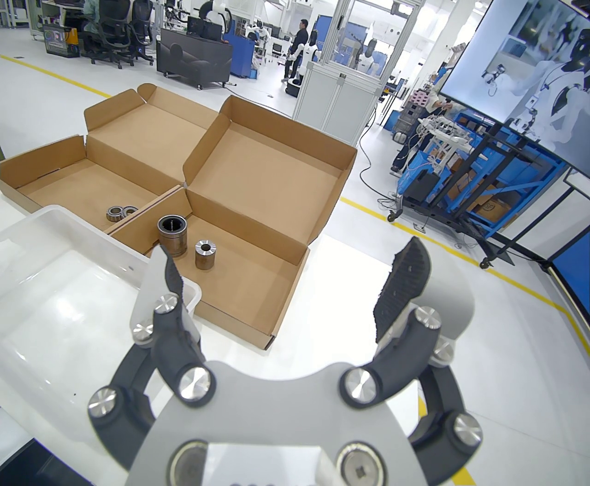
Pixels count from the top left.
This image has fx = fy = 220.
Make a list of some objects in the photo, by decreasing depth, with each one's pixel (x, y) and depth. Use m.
- black office chair: [141, 37], 2.838 m
- black office chair: [112, 42], 2.651 m
- white humanoid robot: [366, 64], 2.363 m
- blue plastic crate: [420, 163], 2.183 m
- brown cardboard box: [493, 210], 2.040 m
- blue plastic crate: [518, 171], 1.816 m
- brown cardboard box: [155, 130], 0.580 m
- brown cardboard box: [263, 184], 0.498 m
- brown cardboard box: [61, 172], 0.493 m
- metal cylindrical bushing: [114, 214], 0.444 m
- metal cylindrical bushing: [172, 229], 0.430 m
- metal cylindrical bushing: [205, 250], 0.426 m

